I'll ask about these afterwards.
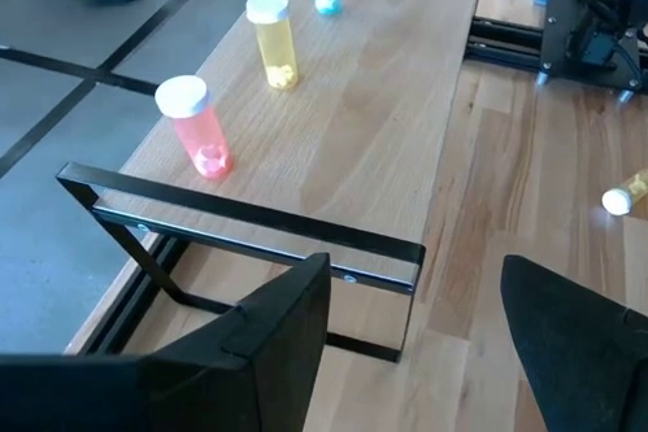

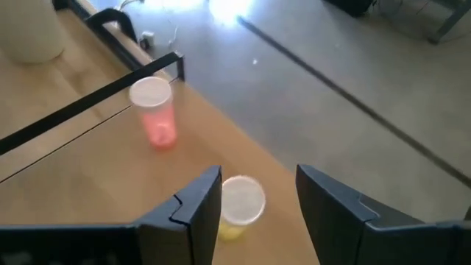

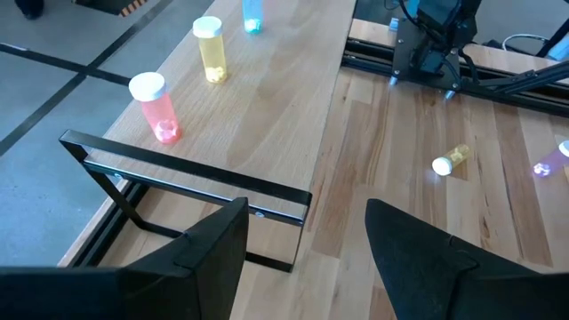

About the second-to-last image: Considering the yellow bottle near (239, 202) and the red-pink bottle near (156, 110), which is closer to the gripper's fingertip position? The yellow bottle.
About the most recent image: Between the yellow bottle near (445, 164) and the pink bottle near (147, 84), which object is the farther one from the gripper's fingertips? The yellow bottle.
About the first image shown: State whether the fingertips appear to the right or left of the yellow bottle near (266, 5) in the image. Right.
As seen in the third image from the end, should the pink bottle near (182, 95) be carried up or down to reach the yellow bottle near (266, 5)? Up.
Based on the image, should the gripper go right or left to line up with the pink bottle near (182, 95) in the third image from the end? Left.
